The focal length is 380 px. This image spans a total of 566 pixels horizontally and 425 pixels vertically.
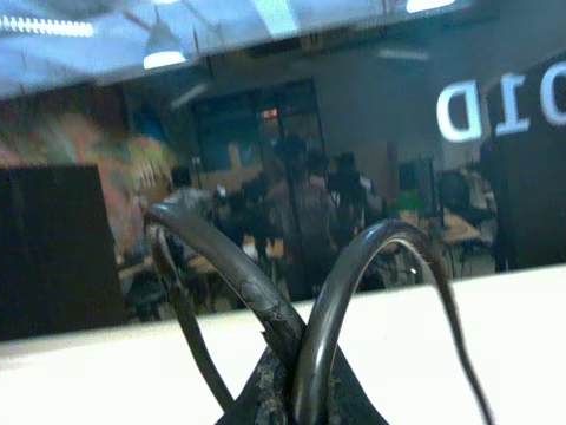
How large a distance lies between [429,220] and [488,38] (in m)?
0.30

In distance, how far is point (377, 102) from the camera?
24.97 inches

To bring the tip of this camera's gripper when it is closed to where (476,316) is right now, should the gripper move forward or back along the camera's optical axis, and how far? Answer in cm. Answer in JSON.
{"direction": "forward", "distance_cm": 46.8}

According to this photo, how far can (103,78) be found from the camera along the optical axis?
2.373 feet

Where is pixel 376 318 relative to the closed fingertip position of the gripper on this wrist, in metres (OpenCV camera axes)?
(0.140, 0.130, 0.493)

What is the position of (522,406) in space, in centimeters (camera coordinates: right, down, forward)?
(37.3, 30.1, 56.6)

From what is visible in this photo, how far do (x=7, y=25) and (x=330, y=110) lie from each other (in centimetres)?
61.1

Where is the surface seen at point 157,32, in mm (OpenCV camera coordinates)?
(-221, -319, 690)

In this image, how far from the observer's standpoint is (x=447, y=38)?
59.8cm

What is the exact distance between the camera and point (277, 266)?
27.56 inches

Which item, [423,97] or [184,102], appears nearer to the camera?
[423,97]

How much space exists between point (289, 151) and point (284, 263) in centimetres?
20.1

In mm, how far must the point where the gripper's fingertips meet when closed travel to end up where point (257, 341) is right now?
558

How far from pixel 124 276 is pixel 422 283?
1.809 feet

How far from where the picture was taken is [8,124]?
76.6cm

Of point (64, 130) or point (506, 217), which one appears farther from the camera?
point (64, 130)

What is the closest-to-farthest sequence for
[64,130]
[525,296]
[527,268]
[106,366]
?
[525,296], [527,268], [106,366], [64,130]

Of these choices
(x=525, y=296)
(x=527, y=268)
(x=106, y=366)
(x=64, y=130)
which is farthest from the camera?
(x=64, y=130)

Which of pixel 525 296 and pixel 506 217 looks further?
pixel 506 217

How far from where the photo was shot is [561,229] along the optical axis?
0.58m

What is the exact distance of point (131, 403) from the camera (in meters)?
0.68

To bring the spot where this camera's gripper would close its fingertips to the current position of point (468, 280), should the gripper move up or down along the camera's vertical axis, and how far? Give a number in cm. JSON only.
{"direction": "down", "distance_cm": 7.9}

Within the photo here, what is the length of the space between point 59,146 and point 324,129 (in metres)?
0.51

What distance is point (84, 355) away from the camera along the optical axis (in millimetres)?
682

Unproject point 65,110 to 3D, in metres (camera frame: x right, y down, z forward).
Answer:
(-0.408, -0.192, 0.743)

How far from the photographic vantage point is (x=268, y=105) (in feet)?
2.21

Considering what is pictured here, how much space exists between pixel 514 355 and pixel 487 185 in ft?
0.88
